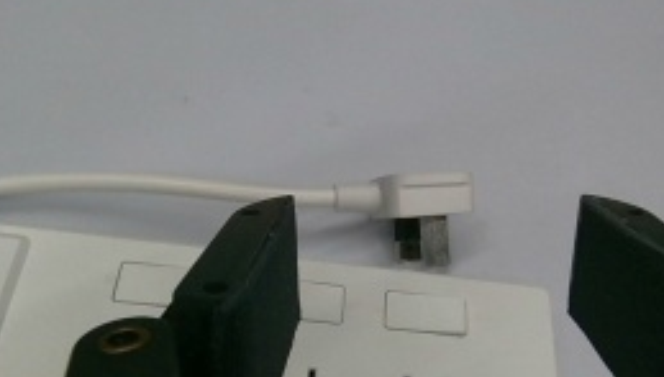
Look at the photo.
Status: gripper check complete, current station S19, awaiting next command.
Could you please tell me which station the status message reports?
The status message reports station S19.
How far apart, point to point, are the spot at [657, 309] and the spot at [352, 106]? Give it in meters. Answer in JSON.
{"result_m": 0.198}
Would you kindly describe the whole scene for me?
Two dark gripper fingers reach in from the lower part of the view over a plain, pale grey surface. A white cable runs in from the left and ends in a right-angled connector, next to a flat white object with rectangular outlines on it.
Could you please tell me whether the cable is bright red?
No, it isn't.
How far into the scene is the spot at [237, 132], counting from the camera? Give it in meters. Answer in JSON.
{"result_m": 0.251}
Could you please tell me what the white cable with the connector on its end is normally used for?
Carrying power or data
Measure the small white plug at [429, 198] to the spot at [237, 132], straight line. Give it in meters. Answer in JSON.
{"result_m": 0.094}
